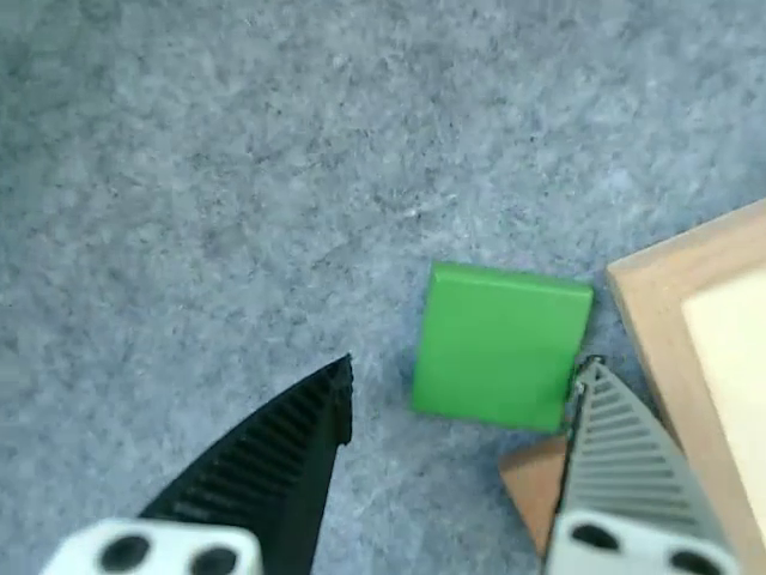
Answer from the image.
1. Would you mind estimating how wide the green square is, in centimetres? Number only.
3.4
